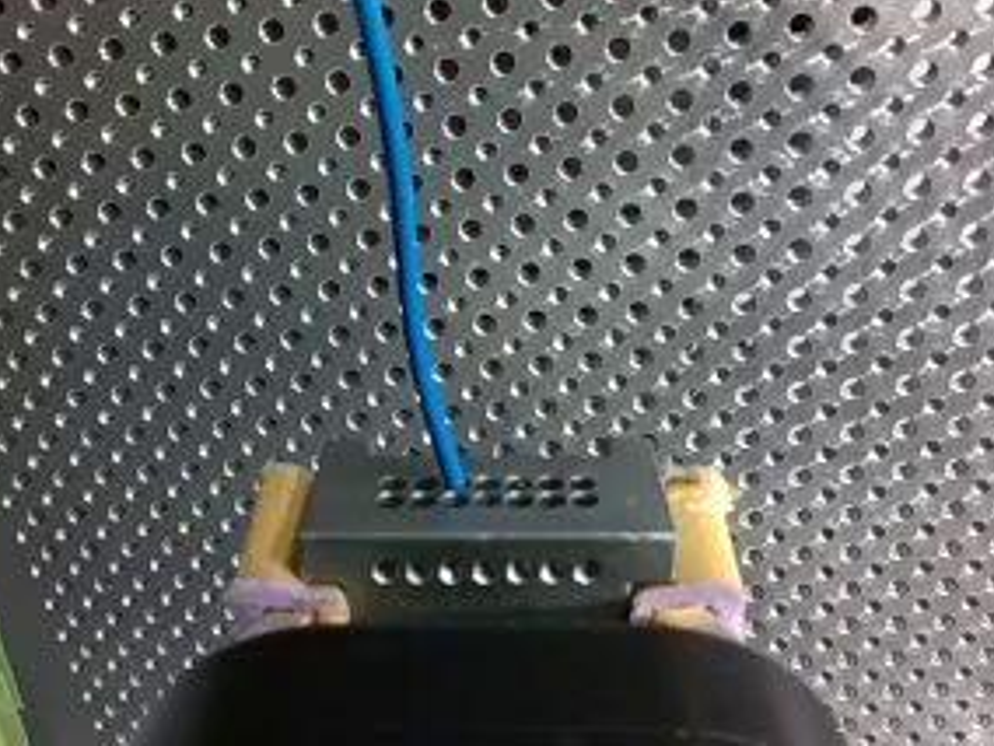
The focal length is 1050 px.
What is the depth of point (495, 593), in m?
0.112
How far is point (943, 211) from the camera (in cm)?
37.7
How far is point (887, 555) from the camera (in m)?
0.446
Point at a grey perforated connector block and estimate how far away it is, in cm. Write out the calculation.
Pixel: (537, 544)
Opposite edges: (302, 532), (673, 532)
Apparent size = 673 - 302 = 371 px
Physical size ~ 3.9 cm
Depth = focal length * physical size / apparent size = 1050 * 3.9 / 371 = 11.0 cm
